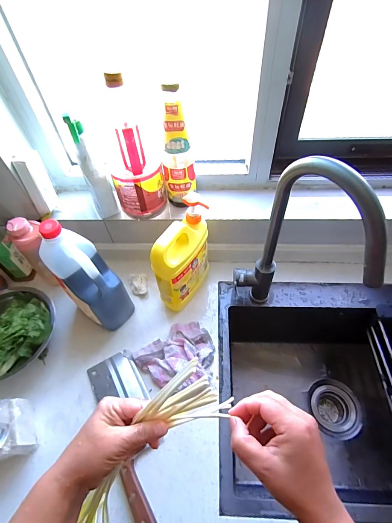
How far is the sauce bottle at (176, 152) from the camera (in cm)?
60.8
